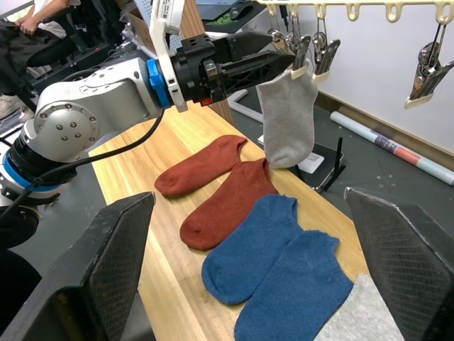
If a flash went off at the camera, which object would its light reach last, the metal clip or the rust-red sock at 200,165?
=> The rust-red sock
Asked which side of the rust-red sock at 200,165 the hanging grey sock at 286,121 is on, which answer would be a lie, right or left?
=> Left
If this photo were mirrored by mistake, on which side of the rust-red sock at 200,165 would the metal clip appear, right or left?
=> Left
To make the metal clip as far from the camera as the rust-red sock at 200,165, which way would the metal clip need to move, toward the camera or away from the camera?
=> Away from the camera
